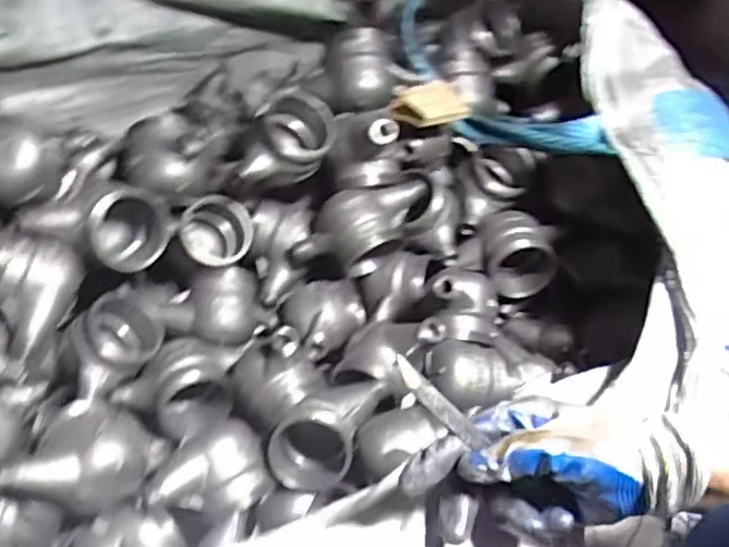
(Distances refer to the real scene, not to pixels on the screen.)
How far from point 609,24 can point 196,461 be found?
0.631 m

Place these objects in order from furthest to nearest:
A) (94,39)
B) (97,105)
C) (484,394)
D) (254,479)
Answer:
(97,105) > (94,39) > (484,394) > (254,479)

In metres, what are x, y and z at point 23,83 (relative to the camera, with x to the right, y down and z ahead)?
(-0.564, -0.314, 1.118)

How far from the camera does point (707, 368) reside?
1.948 feet

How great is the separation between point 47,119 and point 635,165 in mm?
1024

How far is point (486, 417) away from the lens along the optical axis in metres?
0.429

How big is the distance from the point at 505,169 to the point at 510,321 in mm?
190

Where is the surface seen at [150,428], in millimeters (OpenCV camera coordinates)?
(-220, 160, 698)

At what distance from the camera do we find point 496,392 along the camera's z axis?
0.708 meters

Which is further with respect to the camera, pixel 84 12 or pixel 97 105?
pixel 97 105

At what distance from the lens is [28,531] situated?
590 mm

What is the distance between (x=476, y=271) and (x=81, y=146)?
1.428ft

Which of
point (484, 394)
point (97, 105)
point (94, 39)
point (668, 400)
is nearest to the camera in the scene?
point (668, 400)

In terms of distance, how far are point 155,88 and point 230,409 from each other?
78.9cm

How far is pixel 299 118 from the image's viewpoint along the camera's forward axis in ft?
2.508

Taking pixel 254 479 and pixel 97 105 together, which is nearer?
pixel 254 479

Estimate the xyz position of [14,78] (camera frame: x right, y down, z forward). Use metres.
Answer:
(-0.566, -0.315, 1.095)

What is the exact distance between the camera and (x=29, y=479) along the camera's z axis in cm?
56.3

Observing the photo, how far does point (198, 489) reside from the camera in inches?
24.38

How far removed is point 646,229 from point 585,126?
0.174m

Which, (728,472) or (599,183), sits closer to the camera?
(728,472)

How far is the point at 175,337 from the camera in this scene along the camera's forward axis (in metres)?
0.736

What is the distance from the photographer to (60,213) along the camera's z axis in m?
0.651
